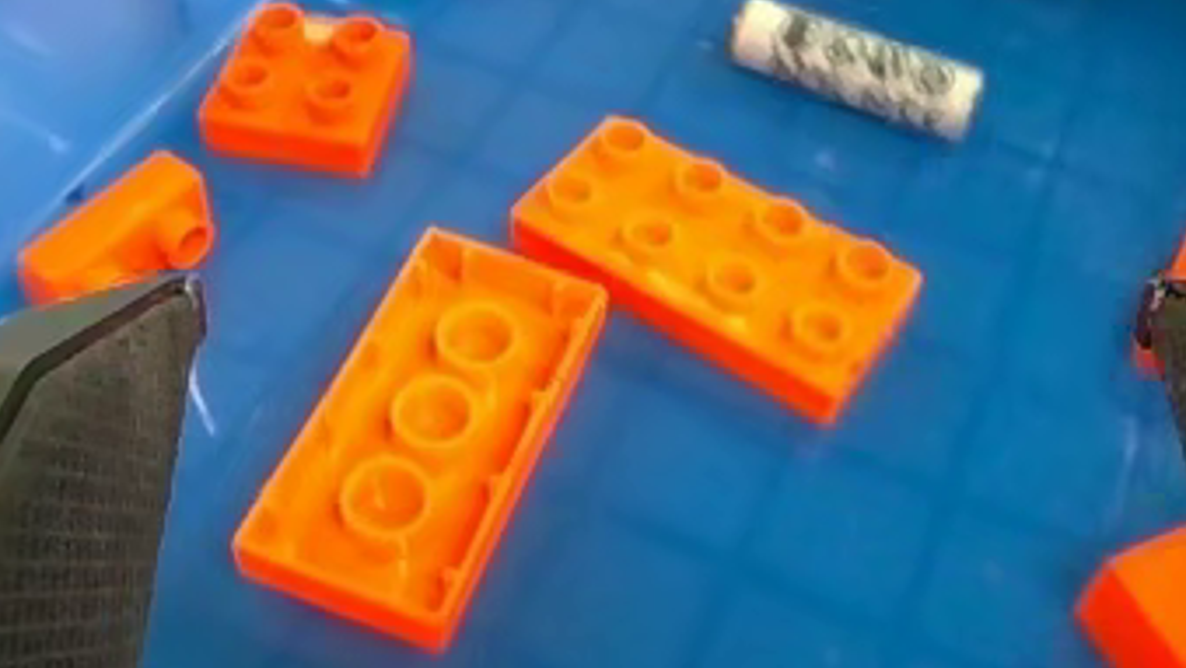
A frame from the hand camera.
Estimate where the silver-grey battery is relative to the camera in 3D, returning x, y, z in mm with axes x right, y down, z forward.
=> (58, -28, 250)
